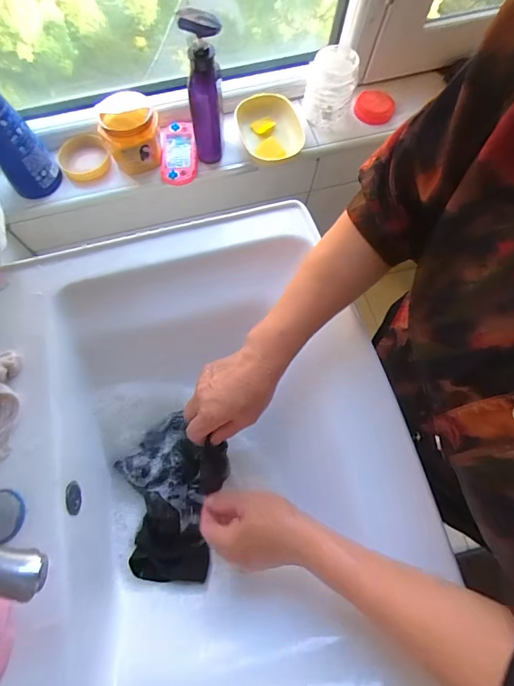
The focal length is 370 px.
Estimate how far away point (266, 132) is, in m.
0.666
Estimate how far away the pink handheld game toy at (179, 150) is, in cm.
67.5
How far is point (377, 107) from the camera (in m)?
0.678
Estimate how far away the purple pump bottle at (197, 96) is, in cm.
57.0
